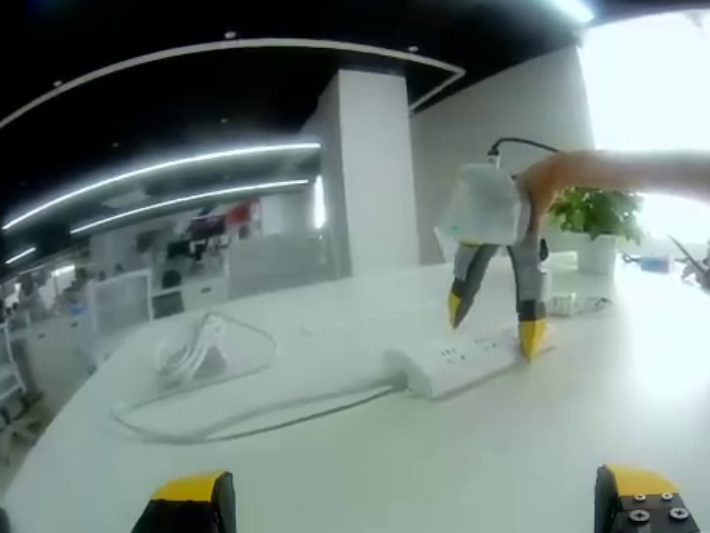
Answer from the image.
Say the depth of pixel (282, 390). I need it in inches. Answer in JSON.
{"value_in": 11.4}
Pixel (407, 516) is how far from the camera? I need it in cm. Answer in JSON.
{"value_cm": 13.5}
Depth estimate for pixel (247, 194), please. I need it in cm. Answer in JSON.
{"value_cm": 430.6}
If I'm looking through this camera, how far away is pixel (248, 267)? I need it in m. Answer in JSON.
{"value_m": 1.237}
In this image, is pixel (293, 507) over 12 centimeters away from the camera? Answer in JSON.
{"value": true}
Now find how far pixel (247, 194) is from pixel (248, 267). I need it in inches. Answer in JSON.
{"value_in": 134.2}
